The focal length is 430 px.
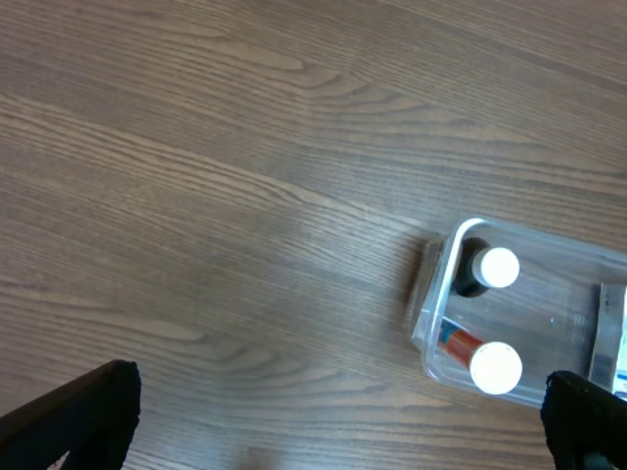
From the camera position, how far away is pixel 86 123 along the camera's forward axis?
413 millimetres

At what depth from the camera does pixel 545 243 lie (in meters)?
0.423

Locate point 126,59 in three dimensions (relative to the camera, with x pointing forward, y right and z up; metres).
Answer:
(0.419, -0.180, 0.169)

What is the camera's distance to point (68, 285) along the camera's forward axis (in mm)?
403

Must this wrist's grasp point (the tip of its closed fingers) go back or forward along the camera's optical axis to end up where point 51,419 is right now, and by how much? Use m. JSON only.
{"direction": "back", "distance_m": 0.024}

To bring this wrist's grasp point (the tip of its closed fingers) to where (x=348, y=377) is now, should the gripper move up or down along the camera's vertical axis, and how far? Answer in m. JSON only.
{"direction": "down", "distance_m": 0.103}

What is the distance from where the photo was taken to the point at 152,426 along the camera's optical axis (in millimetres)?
397

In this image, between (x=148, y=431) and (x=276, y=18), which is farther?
(x=276, y=18)

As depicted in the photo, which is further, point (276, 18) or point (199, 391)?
point (276, 18)

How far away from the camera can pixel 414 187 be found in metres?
0.420

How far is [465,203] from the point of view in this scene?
42.1cm

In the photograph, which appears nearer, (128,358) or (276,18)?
(128,358)

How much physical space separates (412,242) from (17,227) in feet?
1.211

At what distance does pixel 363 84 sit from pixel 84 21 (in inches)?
10.87

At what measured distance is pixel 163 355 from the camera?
1.317ft

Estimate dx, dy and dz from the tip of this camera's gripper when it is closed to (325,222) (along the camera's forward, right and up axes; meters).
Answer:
(0.320, 0.007, 0.046)

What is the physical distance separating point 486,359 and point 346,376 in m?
0.166

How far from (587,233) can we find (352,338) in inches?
10.64

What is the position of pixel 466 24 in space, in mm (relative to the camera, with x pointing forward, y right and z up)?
(435, 162, 223)

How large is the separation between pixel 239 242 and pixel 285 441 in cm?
19.3

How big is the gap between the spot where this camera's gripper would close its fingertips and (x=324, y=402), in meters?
0.333

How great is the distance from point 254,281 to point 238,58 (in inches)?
8.65

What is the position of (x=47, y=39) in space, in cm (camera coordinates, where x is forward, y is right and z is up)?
(41.8, -25.2, 18.6)

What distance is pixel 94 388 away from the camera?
0.269 ft

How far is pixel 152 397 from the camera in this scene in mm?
399
